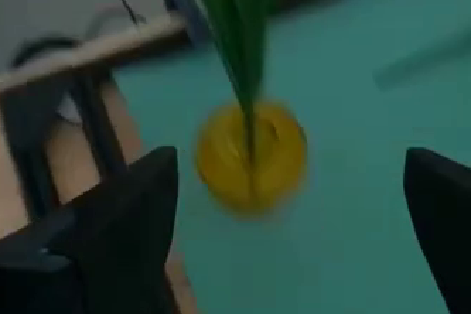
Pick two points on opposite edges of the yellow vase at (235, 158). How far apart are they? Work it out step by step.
Actual size: about 7.2 cm
Endpoints: (197, 158), (304, 158)
Size in the image = 304 - 197 = 107 px
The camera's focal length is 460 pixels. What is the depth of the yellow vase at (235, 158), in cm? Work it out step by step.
Depth = focal length * actual size / size in the image = 460 * 7.2 / 107 = 31.0 cm
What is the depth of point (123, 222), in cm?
7.2
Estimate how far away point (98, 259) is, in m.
0.063
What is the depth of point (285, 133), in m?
0.299
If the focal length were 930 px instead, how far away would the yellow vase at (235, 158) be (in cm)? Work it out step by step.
Depth = focal length * actual size / size in the image = 930 * 7.2 / 107 = 62.6 cm
